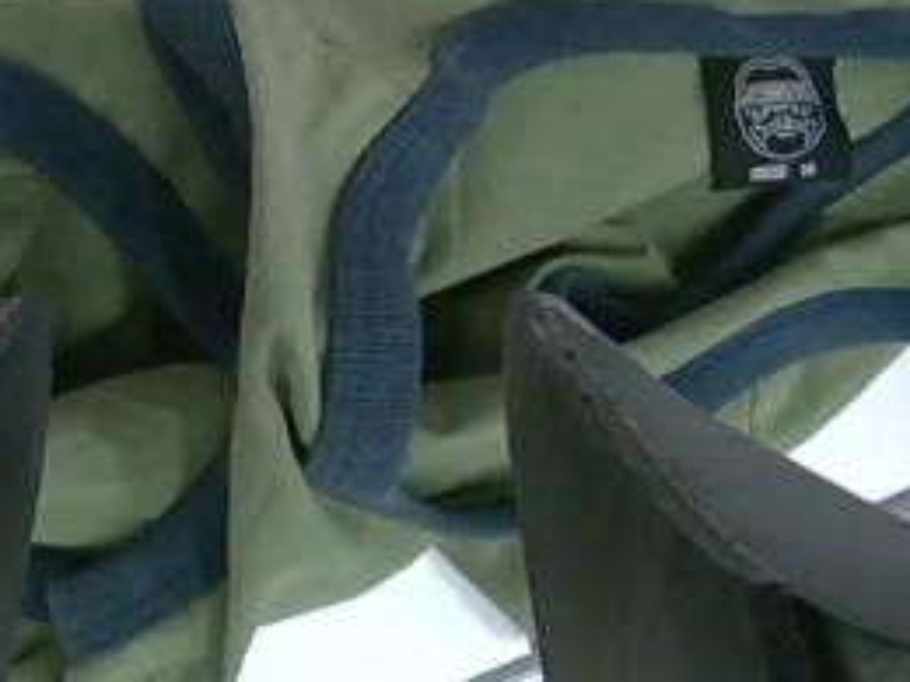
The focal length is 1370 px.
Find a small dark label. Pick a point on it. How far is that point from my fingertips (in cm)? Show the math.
Where the fingertips would meet: at (271, 328), depth ≈ 14.9 cm
Small dark label: at (771, 106), depth ≈ 32.5 cm
Ahead = object depth - fingertip depth = 32.5 - 14.9 = 17.6 cm
Right of the fingertips ≈ 12.0 cm
Down from the fingertips ≈ -3.0 cm
Straight-line distance = √(ahead² + right² + down²) = √(17.6² + 12.0² + (-3.0)²) = 21.5 cm
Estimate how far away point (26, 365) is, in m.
0.136
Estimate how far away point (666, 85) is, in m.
0.316
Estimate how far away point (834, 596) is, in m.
0.070
